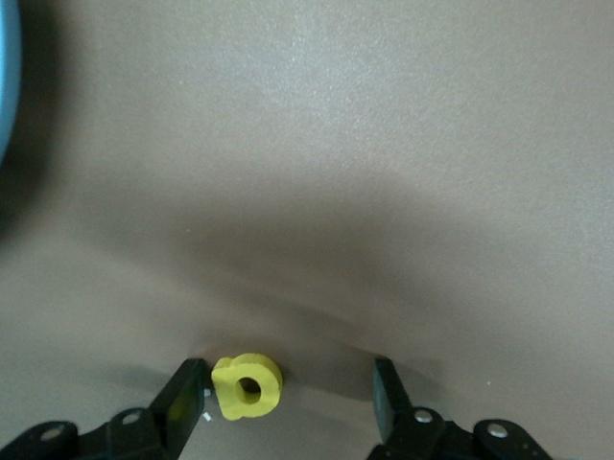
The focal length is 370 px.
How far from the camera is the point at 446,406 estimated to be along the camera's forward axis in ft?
0.495

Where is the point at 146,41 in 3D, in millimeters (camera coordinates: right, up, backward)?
(-54, 63, -121)

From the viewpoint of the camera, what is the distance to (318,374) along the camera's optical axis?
14.8cm

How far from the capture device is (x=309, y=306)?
14.2cm

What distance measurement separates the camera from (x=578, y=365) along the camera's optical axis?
0.146m

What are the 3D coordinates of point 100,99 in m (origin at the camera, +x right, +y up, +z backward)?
(-0.071, 0.046, -0.125)

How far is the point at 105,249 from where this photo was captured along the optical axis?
0.137 m

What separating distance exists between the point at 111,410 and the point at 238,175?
0.367ft

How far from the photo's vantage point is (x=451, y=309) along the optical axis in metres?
0.141

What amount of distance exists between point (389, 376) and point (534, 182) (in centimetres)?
8.7

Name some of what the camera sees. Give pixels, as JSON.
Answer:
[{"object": "blue plate", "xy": [5, 78]}]

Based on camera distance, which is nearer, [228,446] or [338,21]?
[338,21]

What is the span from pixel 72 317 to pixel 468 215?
0.155 meters

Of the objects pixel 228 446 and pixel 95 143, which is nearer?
pixel 95 143

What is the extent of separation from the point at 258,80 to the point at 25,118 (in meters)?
0.081

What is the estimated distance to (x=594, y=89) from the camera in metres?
0.124

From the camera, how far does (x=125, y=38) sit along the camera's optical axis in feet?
0.396
